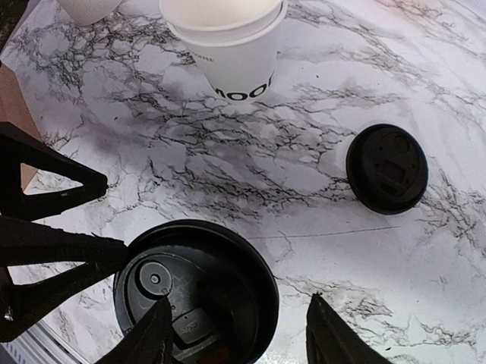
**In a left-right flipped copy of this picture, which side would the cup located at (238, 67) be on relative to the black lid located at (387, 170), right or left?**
Right

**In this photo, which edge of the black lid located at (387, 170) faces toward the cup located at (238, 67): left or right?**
Left

